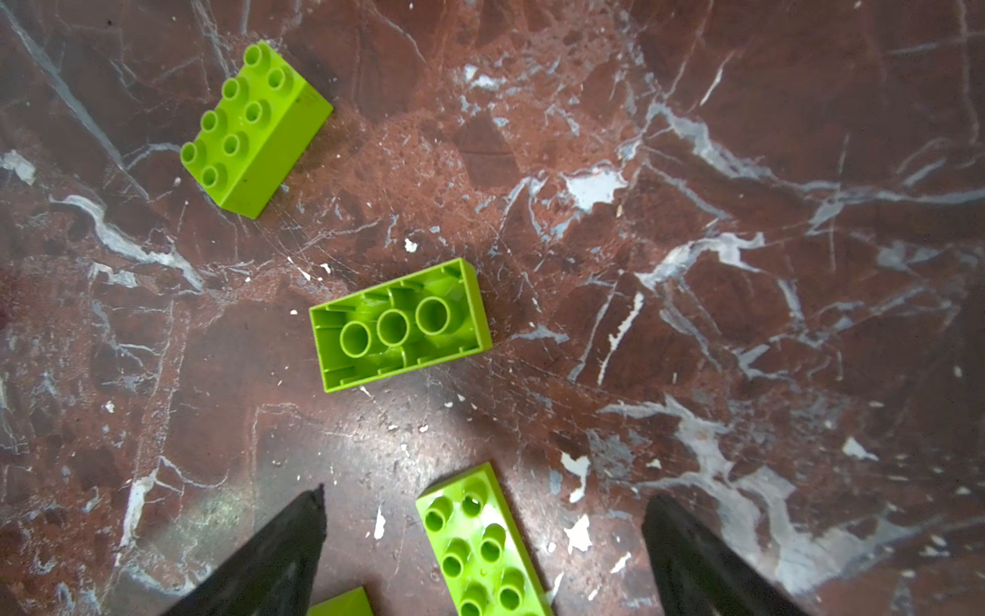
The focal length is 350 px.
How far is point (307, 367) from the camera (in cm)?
16.1
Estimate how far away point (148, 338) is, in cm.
18.4
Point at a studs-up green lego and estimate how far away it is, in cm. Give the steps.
Location: (272, 112)
Endpoints: (208, 193), (295, 71)
Size in pixels = sqrt((295 - 208)^2 + (193 - 71)^2) = 150 px
True size ≈ 6.1 cm
Depth = focal length * true size / size in pixels = 350 * 6.1 / 150 = 14.2 cm
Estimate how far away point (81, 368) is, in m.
0.19
